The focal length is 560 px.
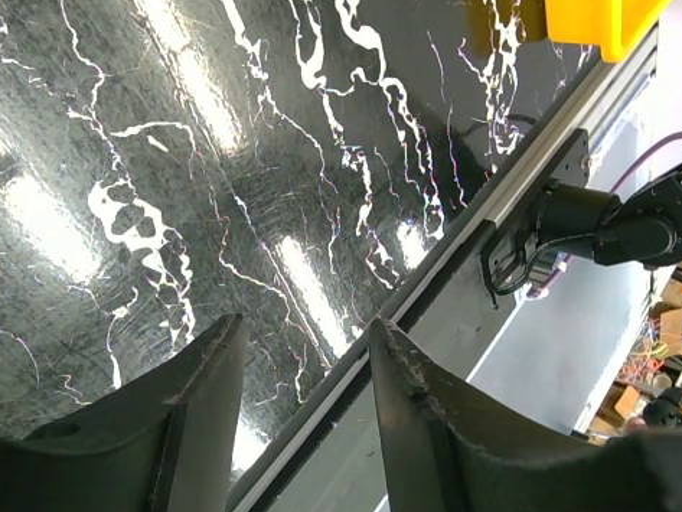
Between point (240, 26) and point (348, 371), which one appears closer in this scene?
point (240, 26)

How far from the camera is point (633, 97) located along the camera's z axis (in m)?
0.679

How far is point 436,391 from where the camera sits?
3.70 inches

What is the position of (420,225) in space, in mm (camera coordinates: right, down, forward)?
(57, -22, 415)

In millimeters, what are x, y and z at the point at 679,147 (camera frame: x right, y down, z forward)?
(451, -144, 765)

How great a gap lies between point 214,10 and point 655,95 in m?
0.680

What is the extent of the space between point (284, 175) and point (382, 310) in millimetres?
148

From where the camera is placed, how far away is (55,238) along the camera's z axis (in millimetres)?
221

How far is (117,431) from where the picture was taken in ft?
0.233

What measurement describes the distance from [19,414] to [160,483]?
201 millimetres

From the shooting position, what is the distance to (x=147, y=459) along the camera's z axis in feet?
0.202

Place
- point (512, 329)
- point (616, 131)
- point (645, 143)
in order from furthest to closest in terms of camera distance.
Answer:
1. point (645, 143)
2. point (616, 131)
3. point (512, 329)

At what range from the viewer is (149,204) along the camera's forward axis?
0.248 meters

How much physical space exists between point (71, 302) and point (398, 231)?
0.750ft

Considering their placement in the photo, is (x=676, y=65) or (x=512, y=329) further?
(x=676, y=65)

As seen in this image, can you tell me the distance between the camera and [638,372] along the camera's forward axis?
3774 millimetres

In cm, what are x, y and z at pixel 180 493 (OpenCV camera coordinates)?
(-2.2, 3.3, 7.7)

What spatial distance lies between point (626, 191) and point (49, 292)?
2.352ft

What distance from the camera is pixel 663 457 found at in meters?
0.033

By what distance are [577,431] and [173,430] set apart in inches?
36.69

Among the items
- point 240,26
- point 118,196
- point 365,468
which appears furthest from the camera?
point 365,468

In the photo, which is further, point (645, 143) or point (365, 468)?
point (645, 143)

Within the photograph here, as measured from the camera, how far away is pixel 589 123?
1.956 ft
